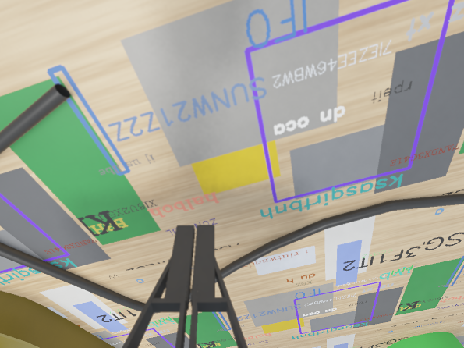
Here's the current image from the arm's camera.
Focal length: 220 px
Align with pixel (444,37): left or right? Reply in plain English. Going by the photo, right.
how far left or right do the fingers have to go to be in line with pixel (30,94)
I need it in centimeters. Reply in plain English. Around 6.5 cm left.
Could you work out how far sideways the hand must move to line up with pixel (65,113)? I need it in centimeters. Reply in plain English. 5.4 cm left to line up with pixel (65,113).
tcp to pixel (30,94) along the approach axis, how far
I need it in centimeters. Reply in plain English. It's 1.7 cm.
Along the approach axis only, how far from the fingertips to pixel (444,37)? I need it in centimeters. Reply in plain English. Looks like 2.7 cm.
